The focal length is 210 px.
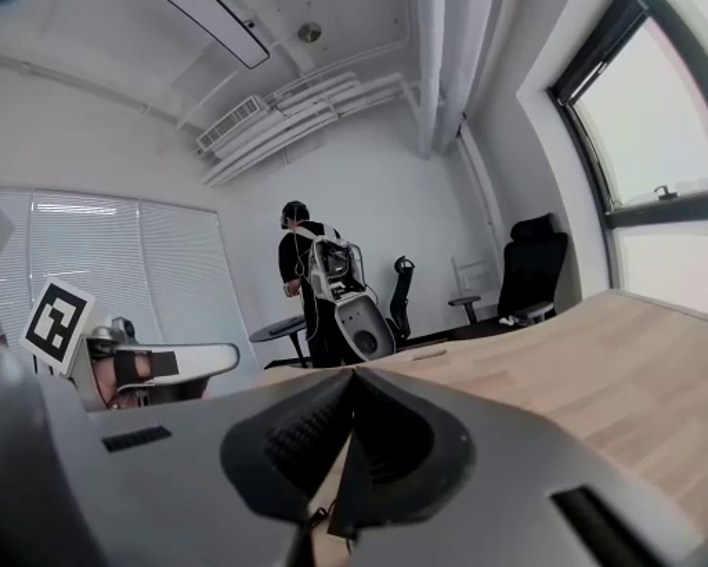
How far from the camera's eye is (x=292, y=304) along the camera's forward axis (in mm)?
2644

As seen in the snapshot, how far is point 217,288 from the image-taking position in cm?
239.5

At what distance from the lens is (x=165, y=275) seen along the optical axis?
1.757 m

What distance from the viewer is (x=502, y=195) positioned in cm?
158.4

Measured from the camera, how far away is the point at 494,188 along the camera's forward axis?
159.6cm

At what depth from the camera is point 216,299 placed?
2345 millimetres

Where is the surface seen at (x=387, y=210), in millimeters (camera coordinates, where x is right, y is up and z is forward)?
(381, 807, 2228)

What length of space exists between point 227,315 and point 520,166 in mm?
3399

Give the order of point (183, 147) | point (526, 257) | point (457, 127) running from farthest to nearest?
point (183, 147) > point (457, 127) > point (526, 257)

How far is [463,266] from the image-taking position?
2.064 meters

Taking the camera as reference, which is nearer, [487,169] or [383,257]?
[487,169]

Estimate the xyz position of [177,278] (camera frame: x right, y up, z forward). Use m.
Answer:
(-1.926, 0.018, 1.894)

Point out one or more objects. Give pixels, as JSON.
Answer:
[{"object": "person", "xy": [303, 278]}]

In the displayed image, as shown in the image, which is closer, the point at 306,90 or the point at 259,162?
the point at 306,90

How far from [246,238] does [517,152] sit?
124.43 inches

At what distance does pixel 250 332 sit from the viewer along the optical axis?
2721mm

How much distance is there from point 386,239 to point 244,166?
204.4cm

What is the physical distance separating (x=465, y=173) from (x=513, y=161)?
0.782m
